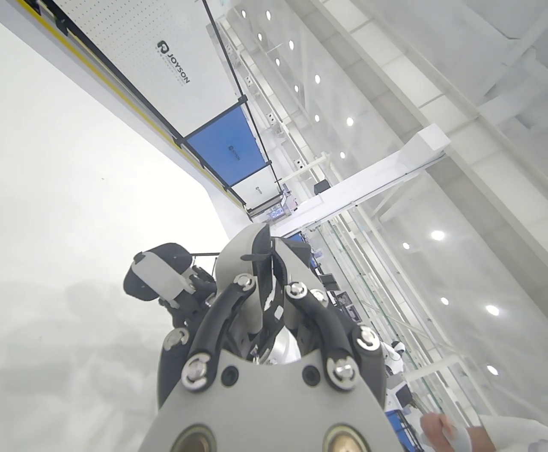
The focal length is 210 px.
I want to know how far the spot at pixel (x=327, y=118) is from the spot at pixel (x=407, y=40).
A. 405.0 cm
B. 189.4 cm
B. 189.4 cm
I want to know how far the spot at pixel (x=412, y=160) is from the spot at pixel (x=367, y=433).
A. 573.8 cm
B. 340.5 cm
B. 340.5 cm
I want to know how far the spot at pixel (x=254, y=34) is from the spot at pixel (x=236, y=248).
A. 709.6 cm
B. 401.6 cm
A. 709.6 cm
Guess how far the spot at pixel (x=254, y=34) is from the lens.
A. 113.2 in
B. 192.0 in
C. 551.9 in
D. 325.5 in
B. 192.0 in
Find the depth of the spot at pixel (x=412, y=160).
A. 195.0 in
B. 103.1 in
B. 103.1 in
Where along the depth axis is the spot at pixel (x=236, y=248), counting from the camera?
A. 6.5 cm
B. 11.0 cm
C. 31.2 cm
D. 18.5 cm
B. 11.0 cm
